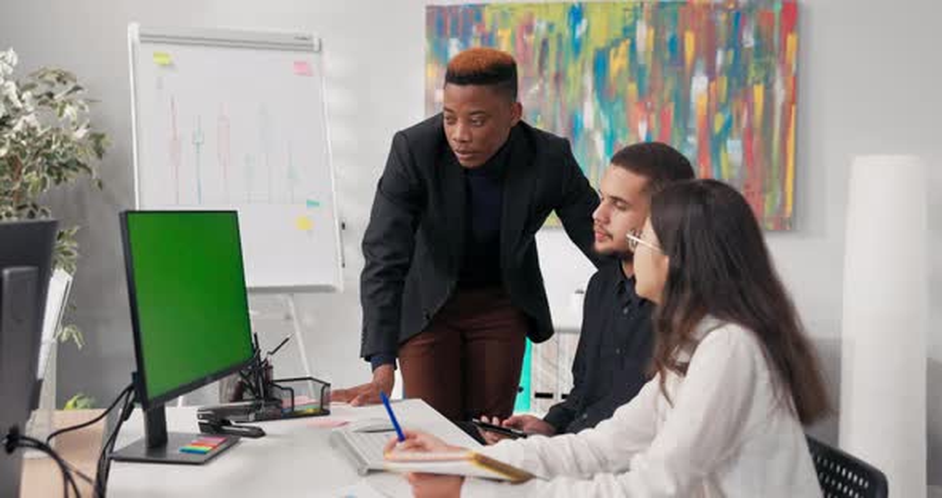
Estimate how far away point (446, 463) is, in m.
1.147
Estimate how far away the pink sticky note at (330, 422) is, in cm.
169.5
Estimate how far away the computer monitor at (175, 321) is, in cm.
149.2
